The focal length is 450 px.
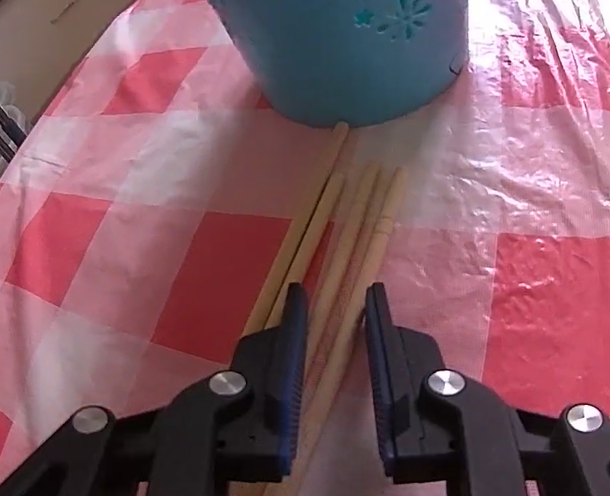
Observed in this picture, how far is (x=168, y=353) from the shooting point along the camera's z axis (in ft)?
0.503

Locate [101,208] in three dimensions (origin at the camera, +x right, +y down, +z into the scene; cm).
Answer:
(-10.0, -1.7, 20.3)

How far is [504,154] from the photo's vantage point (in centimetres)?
15.0

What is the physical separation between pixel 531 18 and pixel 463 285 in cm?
14.7

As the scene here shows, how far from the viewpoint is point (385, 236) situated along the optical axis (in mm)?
149

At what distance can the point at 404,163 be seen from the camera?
16.3 centimetres

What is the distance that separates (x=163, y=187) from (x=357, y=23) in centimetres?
11.3

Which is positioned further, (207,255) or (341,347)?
(207,255)

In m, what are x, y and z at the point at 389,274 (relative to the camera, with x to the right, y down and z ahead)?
(0.027, 0.009, 0.143)

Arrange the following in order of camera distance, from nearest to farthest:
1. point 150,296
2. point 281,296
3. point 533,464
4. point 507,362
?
point 533,464, point 507,362, point 281,296, point 150,296

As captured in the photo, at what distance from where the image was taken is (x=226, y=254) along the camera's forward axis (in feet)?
0.547

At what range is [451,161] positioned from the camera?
0.512 feet

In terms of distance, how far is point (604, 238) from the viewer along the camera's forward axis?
0.399ft

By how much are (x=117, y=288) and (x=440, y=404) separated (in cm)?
14.2

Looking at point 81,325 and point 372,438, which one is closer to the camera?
point 372,438

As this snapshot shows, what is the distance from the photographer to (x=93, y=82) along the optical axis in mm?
269

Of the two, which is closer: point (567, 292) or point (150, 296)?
point (567, 292)

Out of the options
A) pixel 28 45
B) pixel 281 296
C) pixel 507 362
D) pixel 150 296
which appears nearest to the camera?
pixel 507 362

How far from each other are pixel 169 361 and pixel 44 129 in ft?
0.677

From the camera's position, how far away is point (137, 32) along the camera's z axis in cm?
28.7

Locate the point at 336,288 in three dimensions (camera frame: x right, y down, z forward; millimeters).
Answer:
(10, 13, 145)

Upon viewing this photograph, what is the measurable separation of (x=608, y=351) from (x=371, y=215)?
0.299 ft

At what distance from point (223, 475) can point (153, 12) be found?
13.08 inches
